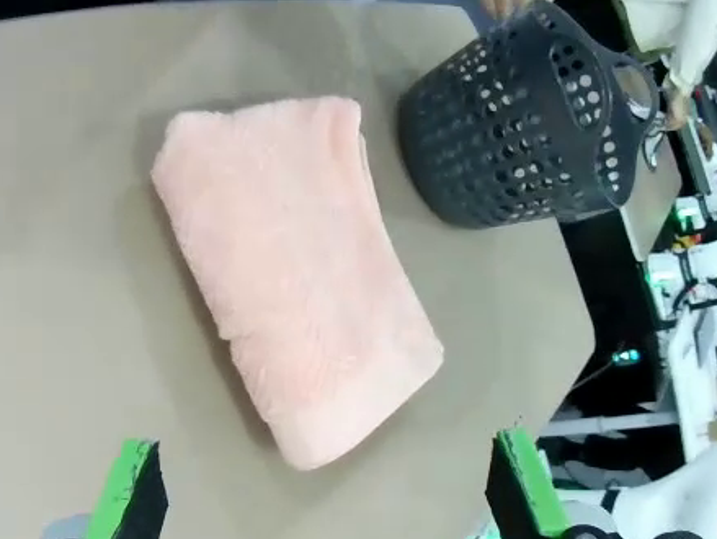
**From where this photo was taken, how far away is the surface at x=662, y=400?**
I'd say 81 inches.

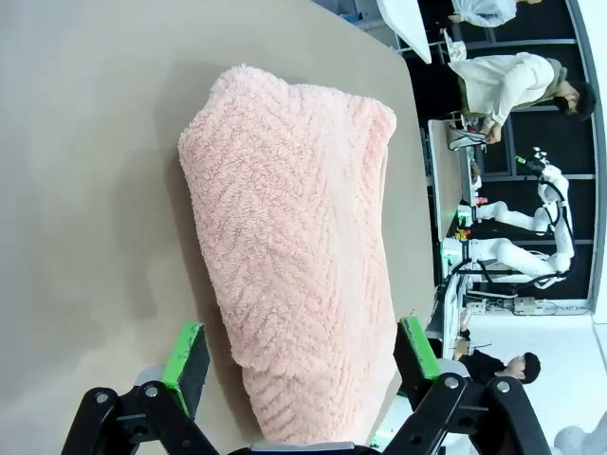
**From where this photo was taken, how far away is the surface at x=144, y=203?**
I'd say 6 inches.

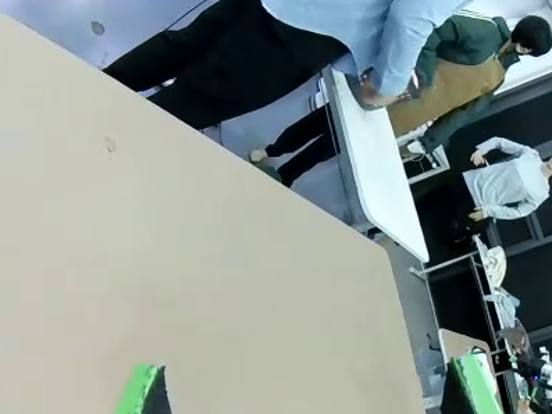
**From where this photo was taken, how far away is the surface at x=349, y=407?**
I'd say 32 inches.

